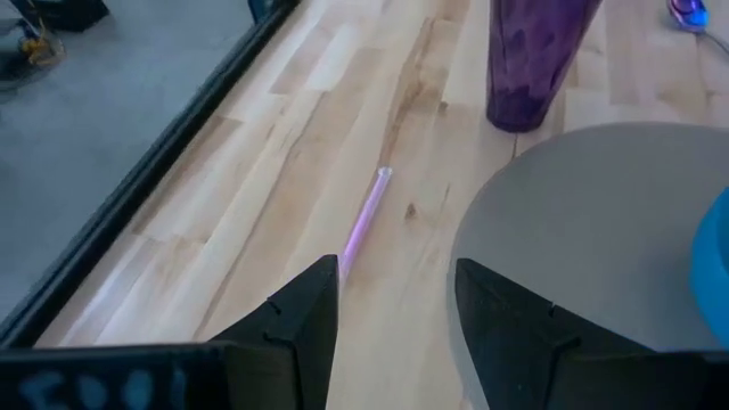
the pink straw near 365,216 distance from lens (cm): 34.1
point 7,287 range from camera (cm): 144.5
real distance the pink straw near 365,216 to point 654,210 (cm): 24.7
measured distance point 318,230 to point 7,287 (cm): 179.2
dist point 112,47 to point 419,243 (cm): 288.8
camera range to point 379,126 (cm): 40.9
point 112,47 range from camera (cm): 237.8
